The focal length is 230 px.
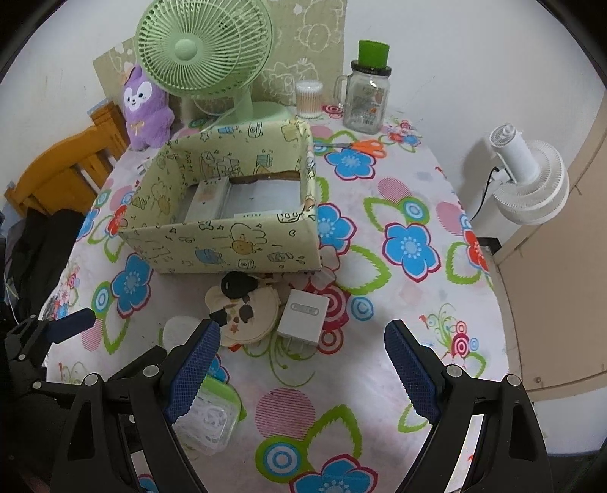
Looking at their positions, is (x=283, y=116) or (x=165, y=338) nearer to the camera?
(x=165, y=338)

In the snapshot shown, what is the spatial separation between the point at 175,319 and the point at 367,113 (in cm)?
43.6

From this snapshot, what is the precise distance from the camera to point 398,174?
336mm

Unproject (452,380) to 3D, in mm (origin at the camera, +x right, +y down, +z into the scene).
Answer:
(54, 43, 62)

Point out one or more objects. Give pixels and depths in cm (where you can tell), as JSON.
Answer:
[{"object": "white charger", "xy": [304, 317], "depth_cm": 21.1}, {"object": "white floor fan", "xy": [527, 178]}, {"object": "pale green patterned box", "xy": [228, 247], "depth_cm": 19.9}, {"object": "green desk fan", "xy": [205, 49]}, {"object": "green-lidded glass jar", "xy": [366, 95]}, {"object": "cotton-swab tub", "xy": [309, 99], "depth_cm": 38.6}]

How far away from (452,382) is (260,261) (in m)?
0.19

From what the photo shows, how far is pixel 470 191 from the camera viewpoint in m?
0.70

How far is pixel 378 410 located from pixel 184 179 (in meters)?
0.38

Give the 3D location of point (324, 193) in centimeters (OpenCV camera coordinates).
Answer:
(3.2, -9.2, 31.6)

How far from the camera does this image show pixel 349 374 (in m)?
0.21

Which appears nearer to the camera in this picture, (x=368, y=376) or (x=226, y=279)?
(x=368, y=376)

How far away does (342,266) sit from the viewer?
262mm

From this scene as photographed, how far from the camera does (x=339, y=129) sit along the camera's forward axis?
40.1 cm

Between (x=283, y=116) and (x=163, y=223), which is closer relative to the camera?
(x=163, y=223)

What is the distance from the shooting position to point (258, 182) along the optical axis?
0.32 m

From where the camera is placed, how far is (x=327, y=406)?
0.19 m

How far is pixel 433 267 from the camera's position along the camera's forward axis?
0.26 m
